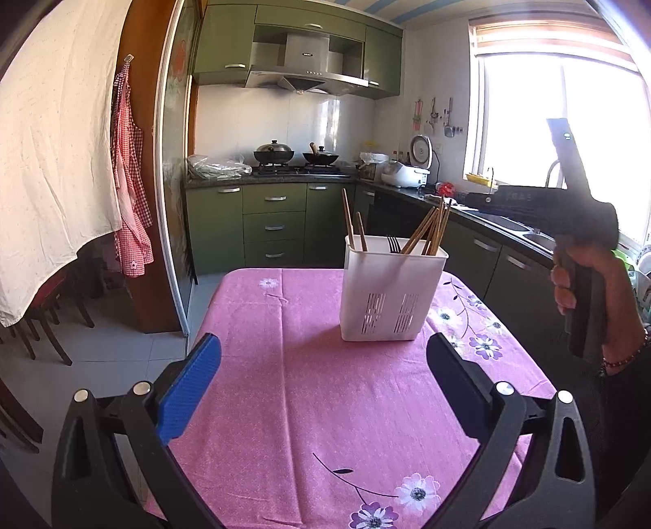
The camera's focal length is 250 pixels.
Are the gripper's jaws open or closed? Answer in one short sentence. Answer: The gripper's jaws are open.
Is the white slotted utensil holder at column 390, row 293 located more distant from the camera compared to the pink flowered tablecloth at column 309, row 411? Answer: Yep.
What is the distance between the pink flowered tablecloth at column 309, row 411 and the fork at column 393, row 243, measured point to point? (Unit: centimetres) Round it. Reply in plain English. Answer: Roughly 26 centimetres.
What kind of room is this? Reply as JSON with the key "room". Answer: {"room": "kitchen"}
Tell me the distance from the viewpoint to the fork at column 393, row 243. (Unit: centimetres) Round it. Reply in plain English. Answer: Around 37 centimetres.
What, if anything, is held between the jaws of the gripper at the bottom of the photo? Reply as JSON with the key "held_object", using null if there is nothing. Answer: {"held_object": null}
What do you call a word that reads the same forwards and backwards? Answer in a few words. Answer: A palindrome
